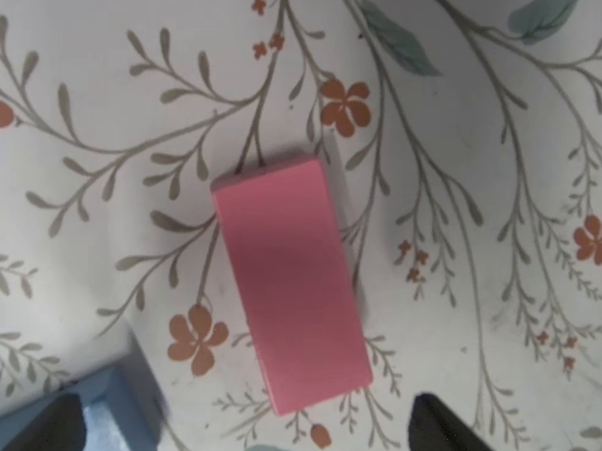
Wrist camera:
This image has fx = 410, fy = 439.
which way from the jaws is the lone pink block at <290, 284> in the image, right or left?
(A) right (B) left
A
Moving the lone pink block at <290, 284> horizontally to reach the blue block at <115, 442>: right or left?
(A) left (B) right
A
